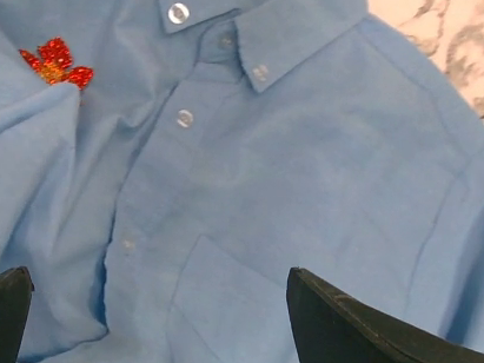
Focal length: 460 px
Suppose I mirror this picture across its horizontal axis. Would the brooch then appear on the right or left?
Left.

If the brooch slid sideways at a constant speed, which way, right or left, would get it out of the photo sooner?
Left.

